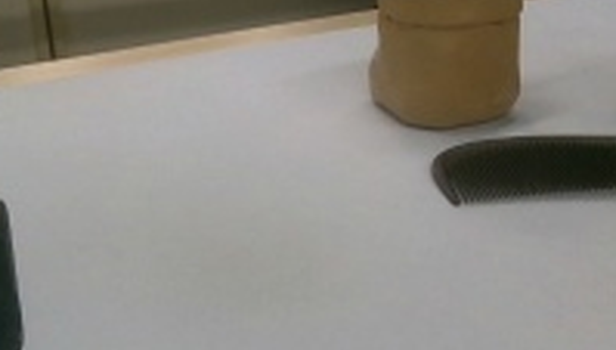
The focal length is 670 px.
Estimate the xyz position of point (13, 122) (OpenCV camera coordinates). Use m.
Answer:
(-0.166, -0.030, 0.369)

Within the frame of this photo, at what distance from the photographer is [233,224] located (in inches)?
11.28

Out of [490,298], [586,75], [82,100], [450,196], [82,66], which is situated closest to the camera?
[490,298]

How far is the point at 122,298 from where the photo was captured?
24.1cm

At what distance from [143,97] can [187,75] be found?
42mm

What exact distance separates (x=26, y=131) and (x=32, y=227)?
10.0 cm

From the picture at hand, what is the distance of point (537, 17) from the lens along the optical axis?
1.919ft

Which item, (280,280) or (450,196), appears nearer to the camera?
(280,280)

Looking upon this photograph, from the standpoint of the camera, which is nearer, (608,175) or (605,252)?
(605,252)

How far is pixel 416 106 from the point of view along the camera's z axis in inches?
14.69

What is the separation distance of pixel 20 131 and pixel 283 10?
56.95 inches

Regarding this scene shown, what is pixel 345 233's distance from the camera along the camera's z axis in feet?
0.930

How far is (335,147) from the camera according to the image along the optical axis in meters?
0.355

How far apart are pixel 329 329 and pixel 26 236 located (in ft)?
0.439

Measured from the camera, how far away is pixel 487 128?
382 millimetres

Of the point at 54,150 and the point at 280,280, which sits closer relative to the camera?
the point at 280,280

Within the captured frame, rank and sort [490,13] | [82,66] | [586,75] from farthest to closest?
1. [82,66]
2. [586,75]
3. [490,13]

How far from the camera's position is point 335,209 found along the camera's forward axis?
302 millimetres

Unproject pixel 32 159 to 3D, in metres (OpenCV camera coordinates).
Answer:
(-0.140, -0.008, 0.331)

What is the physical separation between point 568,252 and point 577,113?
0.510ft

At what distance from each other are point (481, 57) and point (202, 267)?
7.68 inches

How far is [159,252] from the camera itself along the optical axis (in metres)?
0.266

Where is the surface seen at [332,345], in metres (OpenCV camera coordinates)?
(0.008, 0.057, 0.225)
